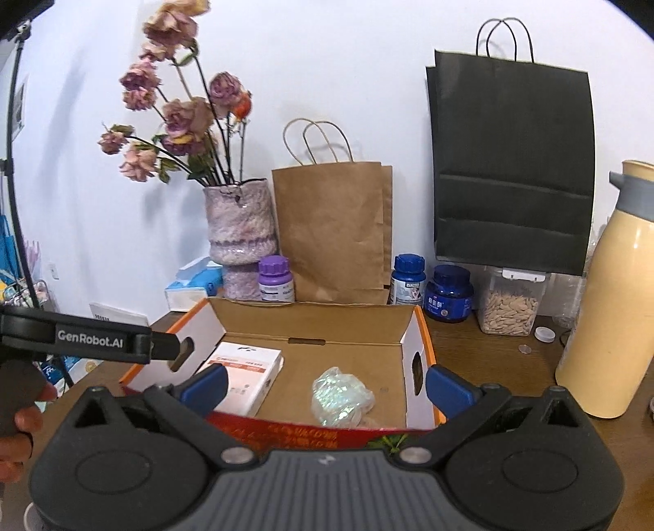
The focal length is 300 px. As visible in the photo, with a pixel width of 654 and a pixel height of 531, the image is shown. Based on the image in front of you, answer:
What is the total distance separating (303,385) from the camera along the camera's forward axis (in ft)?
1.230

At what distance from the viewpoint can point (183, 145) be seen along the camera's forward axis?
15.30 inches

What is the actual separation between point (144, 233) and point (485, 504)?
0.928 metres

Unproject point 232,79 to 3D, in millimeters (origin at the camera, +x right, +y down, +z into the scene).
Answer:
(-137, -310, 340)

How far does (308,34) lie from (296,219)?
384mm

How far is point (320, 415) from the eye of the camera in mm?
274

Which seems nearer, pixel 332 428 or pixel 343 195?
pixel 332 428

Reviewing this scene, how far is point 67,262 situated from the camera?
97.7cm

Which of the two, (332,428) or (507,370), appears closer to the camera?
(332,428)

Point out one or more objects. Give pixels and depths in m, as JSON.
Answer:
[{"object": "open cardboard box", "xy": [315, 322], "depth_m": 0.451}, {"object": "cup", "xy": [341, 398], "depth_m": 0.278}]

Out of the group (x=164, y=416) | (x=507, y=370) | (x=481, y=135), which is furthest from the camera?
(x=507, y=370)

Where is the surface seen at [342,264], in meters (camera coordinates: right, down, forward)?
(0.025, -0.051, 0.517)

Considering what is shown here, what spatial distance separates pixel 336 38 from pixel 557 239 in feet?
1.698

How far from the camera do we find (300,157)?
1.780ft

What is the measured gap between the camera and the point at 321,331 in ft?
1.497

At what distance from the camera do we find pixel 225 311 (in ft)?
1.540

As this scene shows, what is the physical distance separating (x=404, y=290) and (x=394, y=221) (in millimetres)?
131

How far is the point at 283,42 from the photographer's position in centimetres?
44.3
